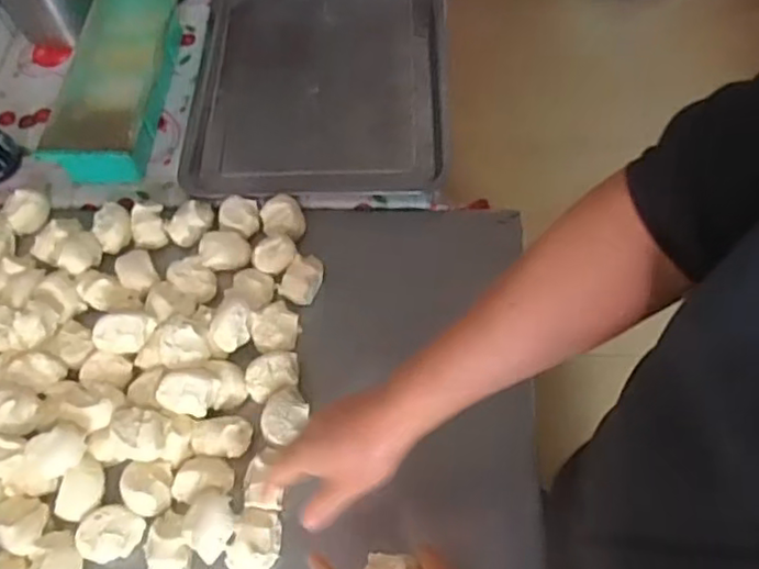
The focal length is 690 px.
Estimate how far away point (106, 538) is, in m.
0.637
